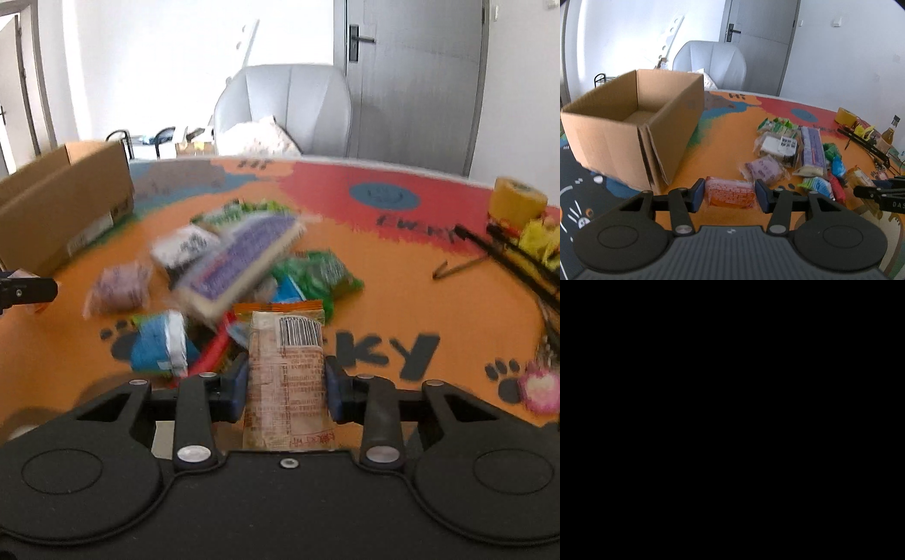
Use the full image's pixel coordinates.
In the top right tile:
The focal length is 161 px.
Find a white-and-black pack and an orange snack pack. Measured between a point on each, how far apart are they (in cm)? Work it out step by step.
White-and-black pack: at (778, 145), depth: about 25.9 cm
Orange snack pack: at (730, 193), depth: about 13.5 cm
Difference in the image plane: about 8.9 cm
Depth difference = 25.9 - 13.5 = 12.4 cm
Straight-line distance = sqrt(difference in the image plane^2 + depth difference^2) = sqrt(8.9^2 + 12.4^2) = 15.3 cm
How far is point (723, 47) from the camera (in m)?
0.943
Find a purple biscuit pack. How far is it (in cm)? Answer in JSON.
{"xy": [811, 148], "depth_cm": 24.9}
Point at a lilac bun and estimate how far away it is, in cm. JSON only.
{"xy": [762, 169], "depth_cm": 21.3}
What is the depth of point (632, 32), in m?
1.344
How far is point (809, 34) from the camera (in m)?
1.227
